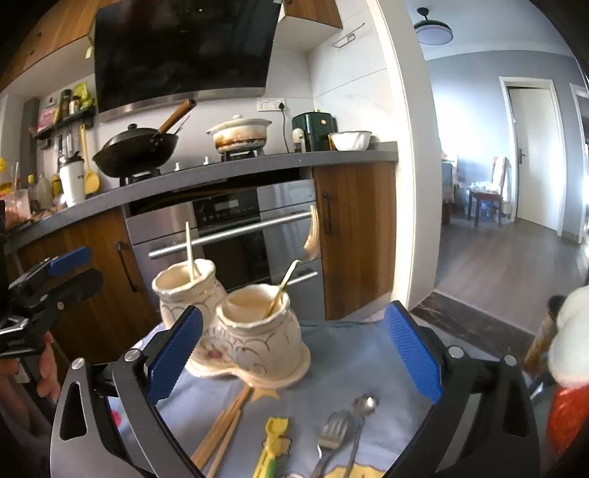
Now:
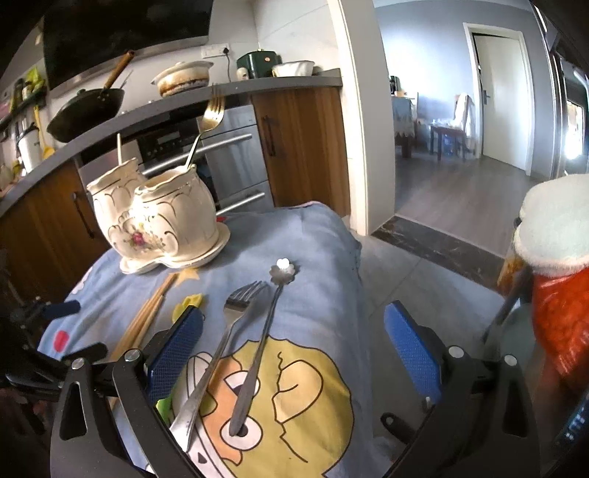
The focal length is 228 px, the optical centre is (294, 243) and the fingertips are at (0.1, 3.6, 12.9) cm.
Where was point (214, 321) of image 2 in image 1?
[303, 447]
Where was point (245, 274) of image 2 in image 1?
[328, 401]
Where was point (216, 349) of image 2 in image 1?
[311, 473]
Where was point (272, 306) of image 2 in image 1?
[357, 437]
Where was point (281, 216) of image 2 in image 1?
[357, 337]
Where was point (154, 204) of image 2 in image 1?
[245, 339]
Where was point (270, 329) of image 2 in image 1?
[355, 456]
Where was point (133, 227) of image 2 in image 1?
[212, 346]
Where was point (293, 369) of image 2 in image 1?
out of view
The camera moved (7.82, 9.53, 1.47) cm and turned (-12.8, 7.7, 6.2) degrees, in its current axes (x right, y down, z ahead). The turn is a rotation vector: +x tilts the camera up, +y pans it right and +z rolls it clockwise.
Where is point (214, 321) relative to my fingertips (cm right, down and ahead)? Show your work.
Match in image 1: (303, 447)
Lens distortion: too large to triangulate
Depth ≈ 19.2 cm
Right of the camera ≈ -7.4 cm
Down from the camera ≈ 7.3 cm
Offset = (right, down, depth) − fingertips = (-7.4, 7.3, 19.2) − (0.1, 3.6, 12.9) = (-7.5, 3.7, 6.3) cm
Between the fingers? no
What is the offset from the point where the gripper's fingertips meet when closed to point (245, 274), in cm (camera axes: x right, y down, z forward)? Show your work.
Match in image 1: (328, 401)
Lens distortion: too large to triangulate
Depth ≈ 24.2 cm
Right of the camera ≈ -5.4 cm
Down from the camera ≈ 3.3 cm
Offset = (right, down, depth) − fingertips = (-5.4, 3.3, 24.2) − (0.1, 3.6, 12.9) = (-5.5, -0.3, 11.3) cm
Between the fingers? no
